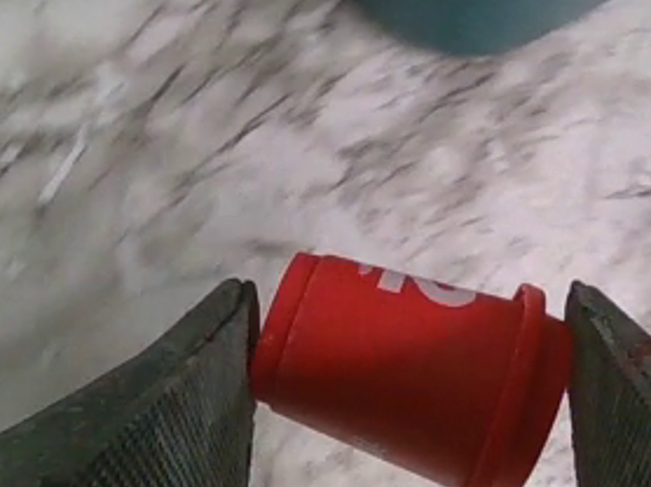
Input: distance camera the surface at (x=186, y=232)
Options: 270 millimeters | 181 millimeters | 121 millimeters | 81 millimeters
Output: 270 millimeters
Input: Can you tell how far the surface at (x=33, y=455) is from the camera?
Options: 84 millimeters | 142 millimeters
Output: 84 millimeters
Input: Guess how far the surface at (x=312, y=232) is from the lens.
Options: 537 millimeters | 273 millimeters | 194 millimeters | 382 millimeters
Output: 273 millimeters
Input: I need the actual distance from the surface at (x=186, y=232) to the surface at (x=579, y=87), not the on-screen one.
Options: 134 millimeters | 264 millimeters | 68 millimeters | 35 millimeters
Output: 134 millimeters
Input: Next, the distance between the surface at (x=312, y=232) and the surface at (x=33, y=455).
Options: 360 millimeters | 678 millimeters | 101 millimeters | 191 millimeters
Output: 191 millimeters
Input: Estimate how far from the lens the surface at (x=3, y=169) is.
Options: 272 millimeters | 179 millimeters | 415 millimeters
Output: 272 millimeters
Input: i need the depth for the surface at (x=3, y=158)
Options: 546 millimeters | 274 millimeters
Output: 274 millimeters
